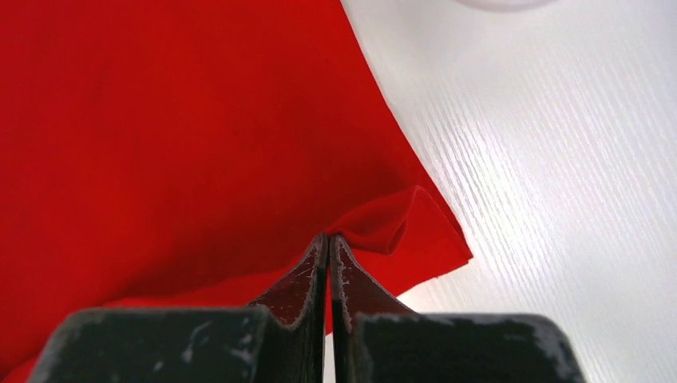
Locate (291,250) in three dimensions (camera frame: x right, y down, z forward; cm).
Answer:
(-3.3, 3.9, 24.2)

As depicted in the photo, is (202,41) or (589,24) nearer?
(589,24)

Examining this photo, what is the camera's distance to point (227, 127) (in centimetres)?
23.5

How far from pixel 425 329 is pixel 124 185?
0.27 meters

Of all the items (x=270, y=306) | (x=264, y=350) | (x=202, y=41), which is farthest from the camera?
(x=202, y=41)

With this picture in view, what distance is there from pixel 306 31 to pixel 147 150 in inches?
5.49

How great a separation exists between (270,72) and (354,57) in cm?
5.6

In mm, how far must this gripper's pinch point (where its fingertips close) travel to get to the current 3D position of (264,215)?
103

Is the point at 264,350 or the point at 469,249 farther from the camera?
the point at 469,249

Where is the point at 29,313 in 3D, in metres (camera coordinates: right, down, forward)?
(-0.252, 0.097, 0.277)

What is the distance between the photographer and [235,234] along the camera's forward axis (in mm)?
245

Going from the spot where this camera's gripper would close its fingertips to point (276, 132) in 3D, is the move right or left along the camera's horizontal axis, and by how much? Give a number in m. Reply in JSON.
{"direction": "left", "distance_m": 0.038}

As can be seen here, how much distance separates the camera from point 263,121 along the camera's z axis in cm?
23.1

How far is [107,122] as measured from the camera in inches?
9.67

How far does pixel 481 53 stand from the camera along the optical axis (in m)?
0.21

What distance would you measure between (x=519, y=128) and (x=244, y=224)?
0.19 meters

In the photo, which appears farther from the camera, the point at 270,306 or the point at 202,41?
the point at 202,41

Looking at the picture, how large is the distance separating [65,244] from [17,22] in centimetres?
16.3

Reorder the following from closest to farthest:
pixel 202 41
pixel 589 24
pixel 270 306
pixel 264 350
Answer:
pixel 264 350 < pixel 270 306 < pixel 589 24 < pixel 202 41

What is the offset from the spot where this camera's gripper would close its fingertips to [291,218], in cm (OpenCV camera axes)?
(-2.8, -0.4, 8.9)

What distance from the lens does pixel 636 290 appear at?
217 millimetres

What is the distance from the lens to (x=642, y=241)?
212mm

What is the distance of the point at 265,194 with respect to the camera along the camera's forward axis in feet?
0.78

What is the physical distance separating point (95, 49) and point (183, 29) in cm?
6.8

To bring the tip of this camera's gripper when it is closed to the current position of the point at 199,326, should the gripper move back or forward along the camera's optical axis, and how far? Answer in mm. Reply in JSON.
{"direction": "back", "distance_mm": 116}

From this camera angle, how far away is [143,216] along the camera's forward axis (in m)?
0.25

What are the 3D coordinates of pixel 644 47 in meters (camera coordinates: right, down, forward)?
(0.176, -0.084, 0.196)
